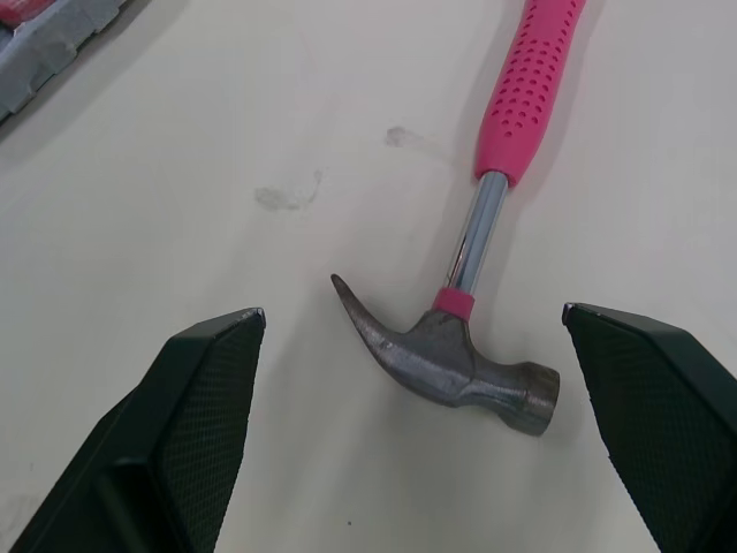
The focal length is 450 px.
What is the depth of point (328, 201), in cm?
17.1
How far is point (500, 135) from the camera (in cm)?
15.0
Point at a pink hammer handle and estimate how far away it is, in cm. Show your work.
Pixel: (521, 106)
Endpoints: (498, 78), (555, 97)
Span in pixels = √((555 - 498)² + (97 - 78)²) = 60 px
True span ≈ 2.1 cm
Depth = focal length · true span / span in pixels = 450 · 2.1 / 60 = 15.8 cm
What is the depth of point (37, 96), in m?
0.210
